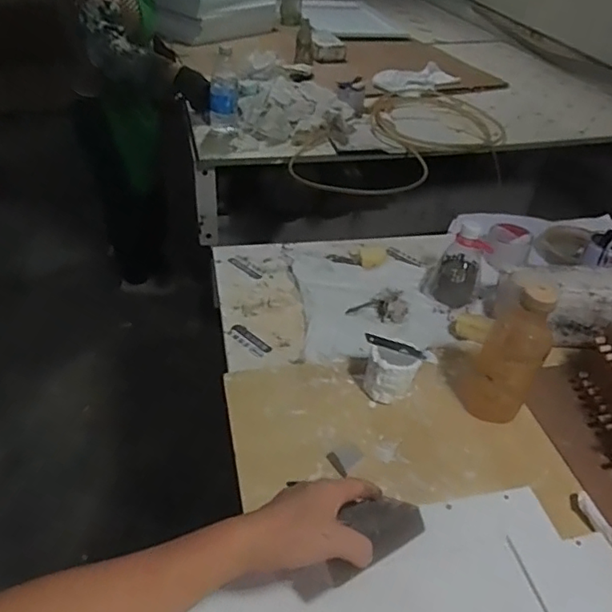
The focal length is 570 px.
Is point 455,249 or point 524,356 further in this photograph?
point 455,249

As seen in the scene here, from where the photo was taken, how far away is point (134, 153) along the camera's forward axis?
2.000 m

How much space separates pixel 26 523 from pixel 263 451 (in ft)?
4.402

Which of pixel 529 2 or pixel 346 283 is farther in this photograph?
pixel 529 2

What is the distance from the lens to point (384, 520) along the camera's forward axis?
496 millimetres

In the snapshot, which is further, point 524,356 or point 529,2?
point 529,2

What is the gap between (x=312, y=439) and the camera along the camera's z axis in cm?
71.9

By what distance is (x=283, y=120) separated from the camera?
1.468 metres

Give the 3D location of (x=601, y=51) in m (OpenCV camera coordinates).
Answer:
(0.977, -0.842, 1.886)

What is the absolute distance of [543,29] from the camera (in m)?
2.247

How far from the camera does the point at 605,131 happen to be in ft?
5.347

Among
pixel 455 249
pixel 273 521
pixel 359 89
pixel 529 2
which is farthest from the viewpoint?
pixel 529 2

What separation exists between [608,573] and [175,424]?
5.721 ft

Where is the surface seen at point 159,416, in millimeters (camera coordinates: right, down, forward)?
(-528, 398, 2057)

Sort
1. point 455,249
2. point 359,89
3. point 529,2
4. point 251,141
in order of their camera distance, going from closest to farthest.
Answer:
point 455,249
point 251,141
point 359,89
point 529,2

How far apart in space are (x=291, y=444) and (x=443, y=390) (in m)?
0.237

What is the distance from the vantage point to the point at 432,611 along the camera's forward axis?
1.674ft

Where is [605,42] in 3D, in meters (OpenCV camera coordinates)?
(0.983, -0.862, 1.867)

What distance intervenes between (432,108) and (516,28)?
1.087 metres

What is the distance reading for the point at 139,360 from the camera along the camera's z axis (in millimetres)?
2056

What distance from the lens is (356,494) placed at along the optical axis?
498 mm

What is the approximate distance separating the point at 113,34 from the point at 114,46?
37 mm

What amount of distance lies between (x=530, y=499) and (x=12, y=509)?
1582mm
